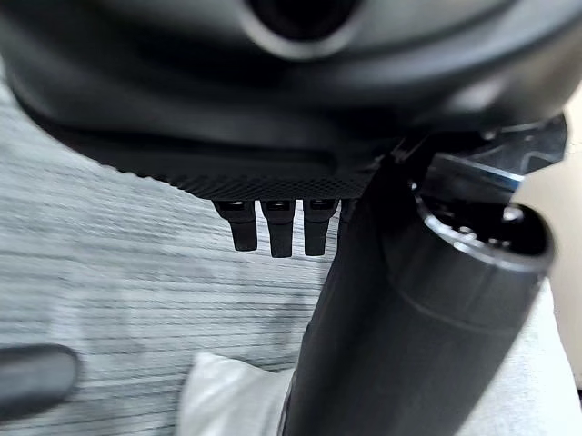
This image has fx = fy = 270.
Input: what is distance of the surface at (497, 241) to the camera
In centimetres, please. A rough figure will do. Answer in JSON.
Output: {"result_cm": 7}
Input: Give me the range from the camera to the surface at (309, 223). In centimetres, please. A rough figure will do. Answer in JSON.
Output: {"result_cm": 15}
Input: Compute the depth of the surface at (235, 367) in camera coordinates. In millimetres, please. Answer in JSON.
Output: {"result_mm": 406}
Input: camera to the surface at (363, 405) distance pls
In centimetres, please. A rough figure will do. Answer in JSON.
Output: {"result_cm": 8}
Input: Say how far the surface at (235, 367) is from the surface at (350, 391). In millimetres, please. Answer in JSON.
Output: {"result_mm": 377}
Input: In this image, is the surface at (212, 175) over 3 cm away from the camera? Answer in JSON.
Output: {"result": true}
